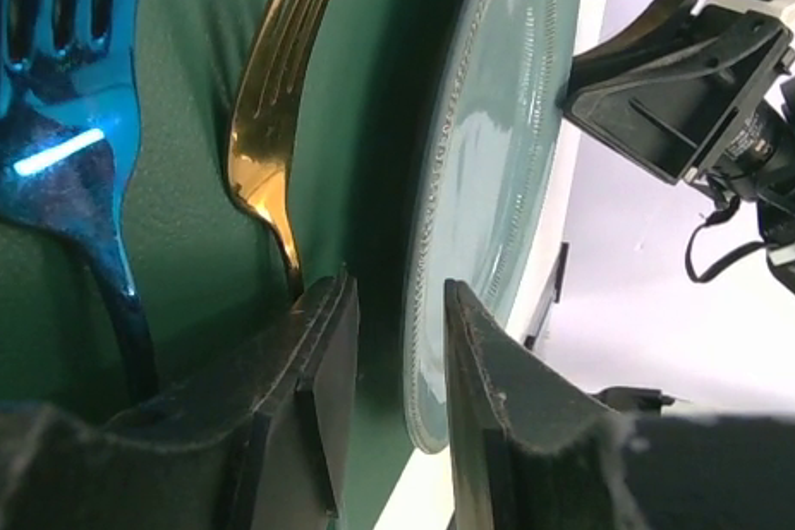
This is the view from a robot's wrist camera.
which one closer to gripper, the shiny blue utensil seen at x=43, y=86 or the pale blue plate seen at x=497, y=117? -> the shiny blue utensil
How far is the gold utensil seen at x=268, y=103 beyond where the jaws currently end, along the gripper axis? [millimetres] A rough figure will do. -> 8 mm
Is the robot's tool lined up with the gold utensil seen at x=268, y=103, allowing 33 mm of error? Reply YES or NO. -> NO
